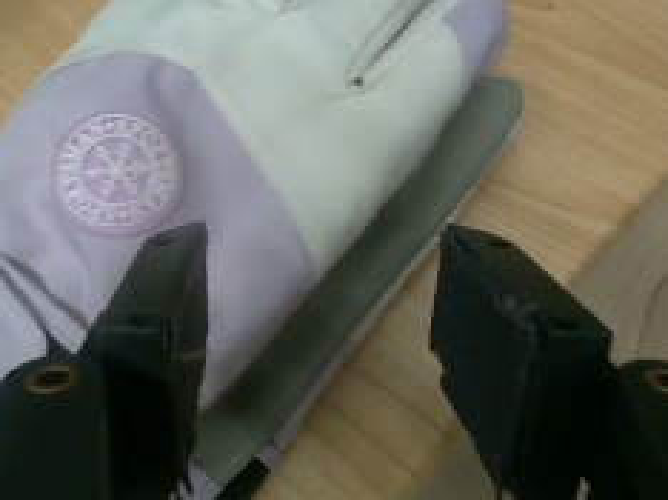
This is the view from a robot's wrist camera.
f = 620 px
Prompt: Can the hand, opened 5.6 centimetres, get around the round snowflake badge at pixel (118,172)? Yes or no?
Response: yes

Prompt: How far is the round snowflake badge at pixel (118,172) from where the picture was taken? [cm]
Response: approx. 14.1 centimetres

